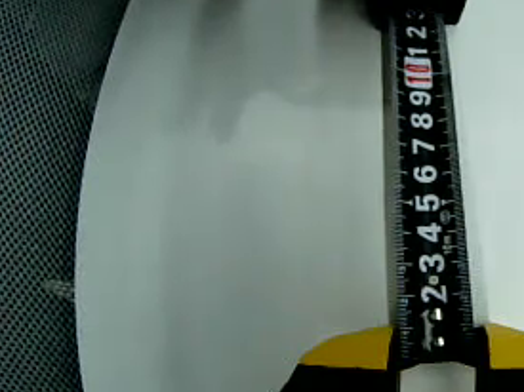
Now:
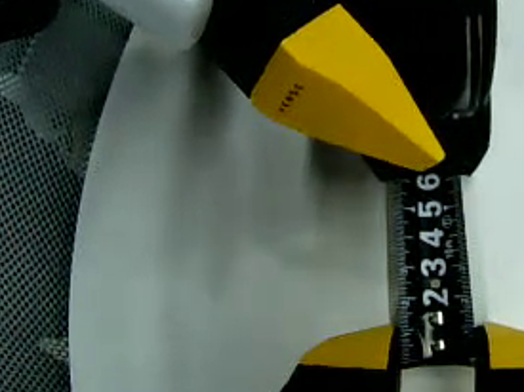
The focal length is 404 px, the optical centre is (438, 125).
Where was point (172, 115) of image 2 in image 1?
[192, 15]
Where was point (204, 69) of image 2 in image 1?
out of view
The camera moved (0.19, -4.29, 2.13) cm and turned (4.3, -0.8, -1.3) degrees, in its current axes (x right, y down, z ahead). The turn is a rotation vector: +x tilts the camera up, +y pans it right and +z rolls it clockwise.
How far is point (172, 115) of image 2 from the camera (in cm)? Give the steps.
Match in image 1: (192, 15)
Lens distortion: too large to triangulate
Estimated depth ≈ 16.7 cm
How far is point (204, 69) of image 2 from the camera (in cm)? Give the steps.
Match in image 1: out of view, so can't triangulate
Estimated depth ≈ 17.9 cm
